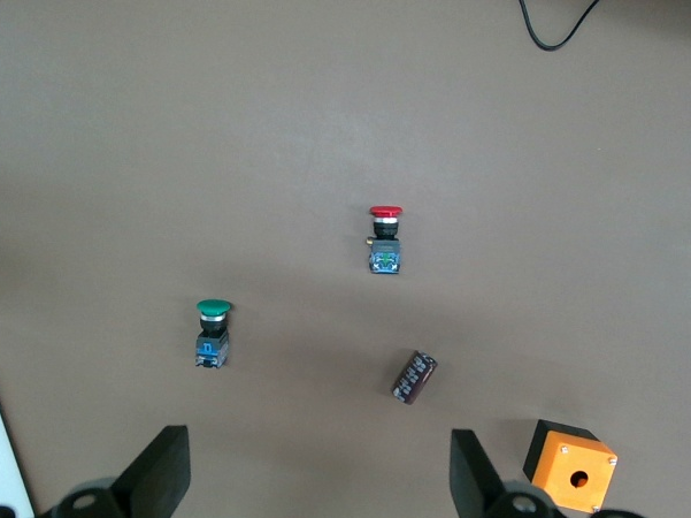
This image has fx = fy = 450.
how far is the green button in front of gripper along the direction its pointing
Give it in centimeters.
36.6
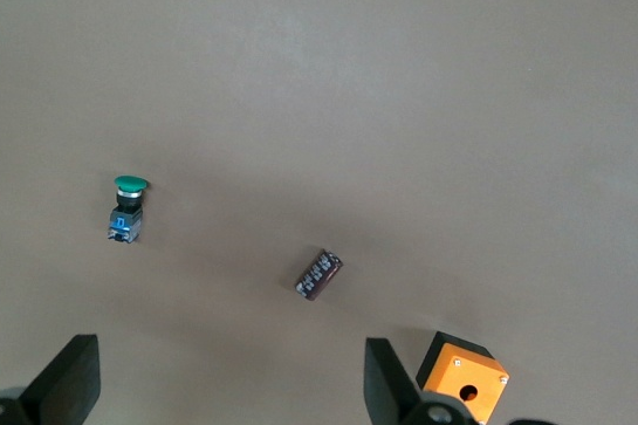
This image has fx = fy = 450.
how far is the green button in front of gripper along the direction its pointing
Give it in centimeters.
39.5
